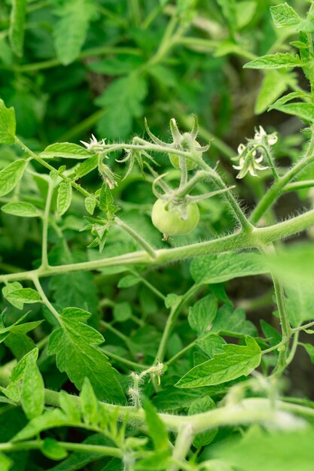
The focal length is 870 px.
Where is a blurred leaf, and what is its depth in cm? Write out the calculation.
Pixel: (83, 355)
Edges: (60, 316), (117, 402)
Span in the image = sqrt((117 - 60)^2 + (402 - 316)^2) = 103 px
Actual span: about 4.8 cm
Depth = focal length * actual span / span in the image = 870 * 4.8 / 103 = 40.5 cm
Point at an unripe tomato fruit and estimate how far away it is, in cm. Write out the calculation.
Pixel: (174, 219)
Edges: (151, 217), (198, 220)
Span in the image = sqrt((198 - 151)^2 + (220 - 217)^2) = 47 px
Actual span: about 2.0 cm
Depth = focal length * actual span / span in the image = 870 * 2.0 / 47 = 37.0 cm
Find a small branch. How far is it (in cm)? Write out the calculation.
Pixel: (46, 227)
Edges: (43, 268), (50, 181)
Span in the image = sqrt((50 - 43)^2 + (268 - 181)^2) = 87 px
Actual span: about 4.3 cm
Depth = focal length * actual span / span in the image = 870 * 4.3 / 87 = 43.0 cm
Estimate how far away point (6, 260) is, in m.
0.553
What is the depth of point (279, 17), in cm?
37.9
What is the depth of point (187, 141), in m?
0.363
